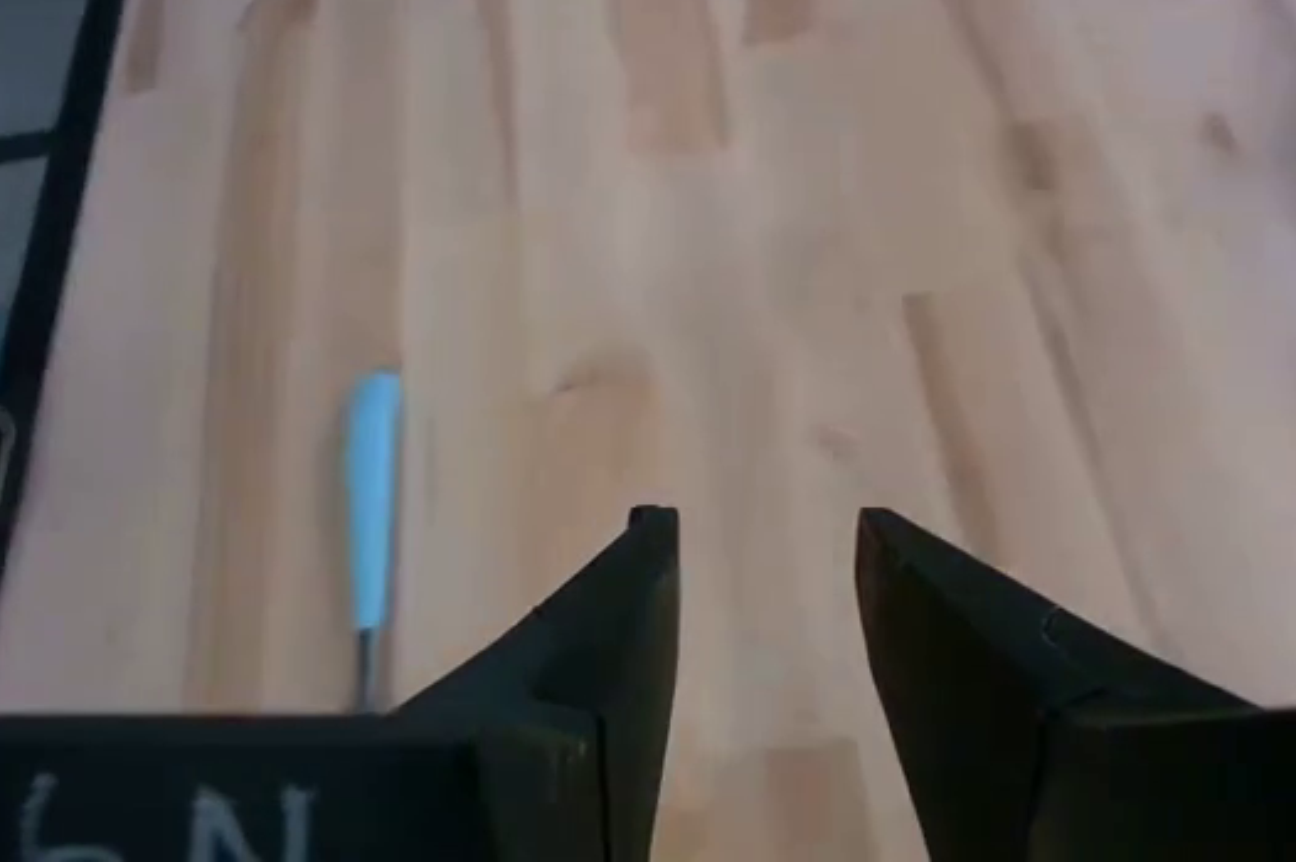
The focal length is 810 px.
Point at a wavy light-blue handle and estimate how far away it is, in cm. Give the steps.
Location: (378, 395)
Edge pixels: (361, 629), (376, 373)
Size in the image = sqrt((376 - 361)**2 + (629 - 373)**2) = 256 px
True size ~ 8.7 cm
Depth = focal length * true size / size in the image = 810 * 8.7 / 256 = 27.5 cm
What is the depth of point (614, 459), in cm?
26.4
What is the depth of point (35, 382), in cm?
29.9
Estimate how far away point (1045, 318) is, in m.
0.27
